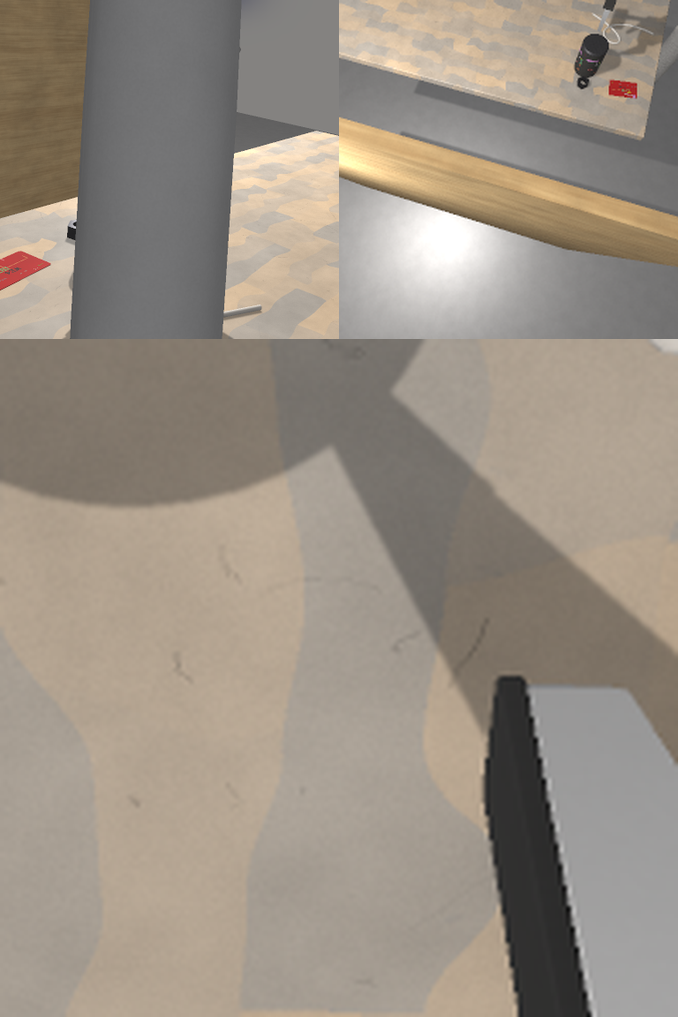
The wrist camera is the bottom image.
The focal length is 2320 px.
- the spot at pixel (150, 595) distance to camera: 32.3cm
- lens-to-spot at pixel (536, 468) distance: 31.6cm
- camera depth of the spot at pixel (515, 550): 32.5cm
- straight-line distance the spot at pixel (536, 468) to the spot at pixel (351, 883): 8.2cm
